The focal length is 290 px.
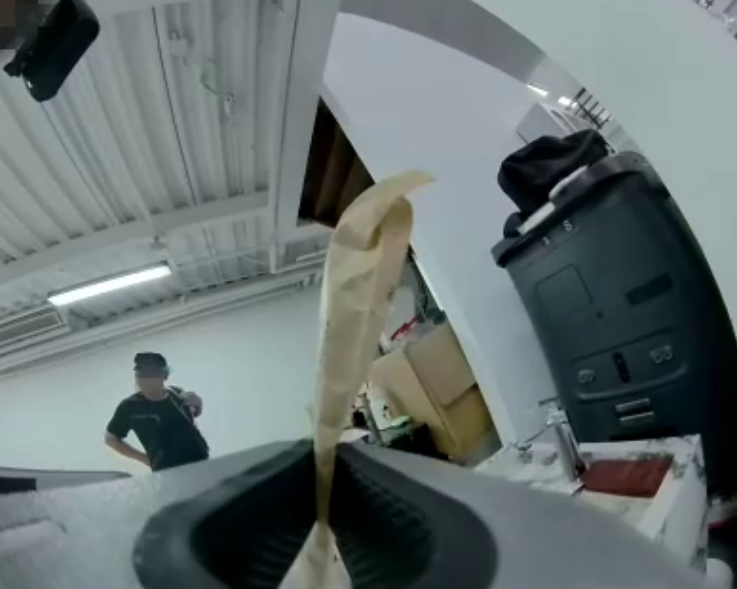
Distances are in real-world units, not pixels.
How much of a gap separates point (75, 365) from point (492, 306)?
171.11 inches

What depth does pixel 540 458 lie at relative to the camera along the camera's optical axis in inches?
22.65

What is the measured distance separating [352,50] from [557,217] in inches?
76.53

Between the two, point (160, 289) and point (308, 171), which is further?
point (160, 289)

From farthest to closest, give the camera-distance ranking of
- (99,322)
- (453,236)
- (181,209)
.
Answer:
(99,322)
(181,209)
(453,236)

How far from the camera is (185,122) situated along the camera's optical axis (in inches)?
57.03

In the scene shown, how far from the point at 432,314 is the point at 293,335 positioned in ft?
6.666

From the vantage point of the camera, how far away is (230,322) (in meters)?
3.292

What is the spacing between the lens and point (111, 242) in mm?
1775

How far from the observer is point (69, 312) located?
2283mm

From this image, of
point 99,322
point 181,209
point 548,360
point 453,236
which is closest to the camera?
point 548,360

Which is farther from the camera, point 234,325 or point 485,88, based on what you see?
point 234,325

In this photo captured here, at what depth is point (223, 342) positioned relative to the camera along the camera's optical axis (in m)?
3.164

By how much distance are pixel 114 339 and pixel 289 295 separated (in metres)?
2.356

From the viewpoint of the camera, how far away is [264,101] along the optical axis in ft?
5.265

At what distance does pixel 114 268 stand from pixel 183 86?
6.598ft

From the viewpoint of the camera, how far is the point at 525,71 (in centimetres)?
411.4

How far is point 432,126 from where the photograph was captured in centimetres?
156.2

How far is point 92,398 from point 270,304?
2.568 meters

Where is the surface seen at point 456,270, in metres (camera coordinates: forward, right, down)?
(1.146, 0.352, -0.094)

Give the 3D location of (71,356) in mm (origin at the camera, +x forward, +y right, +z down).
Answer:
(2417, -3662, 775)

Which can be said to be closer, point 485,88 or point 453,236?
point 453,236

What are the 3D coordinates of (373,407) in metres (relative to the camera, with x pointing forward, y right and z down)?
(1.273, 0.030, 0.517)
